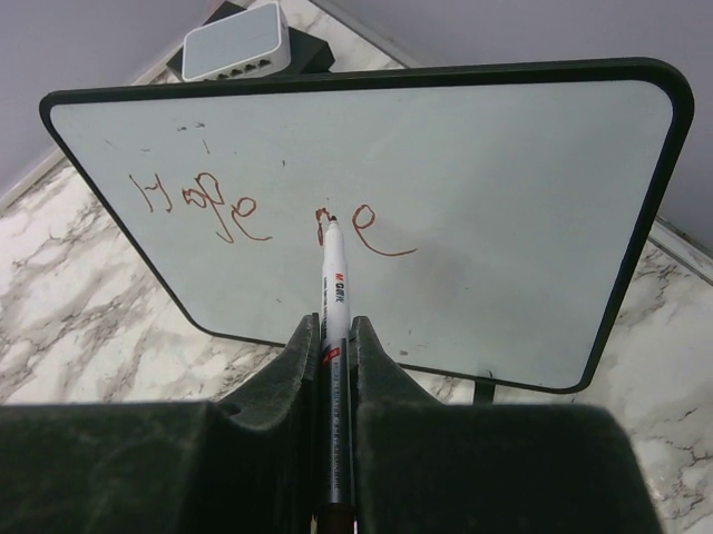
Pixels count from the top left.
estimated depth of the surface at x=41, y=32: 47.0 cm
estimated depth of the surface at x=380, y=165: 19.0 cm
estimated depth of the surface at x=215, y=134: 20.3 cm
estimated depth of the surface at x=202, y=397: 37.0 cm
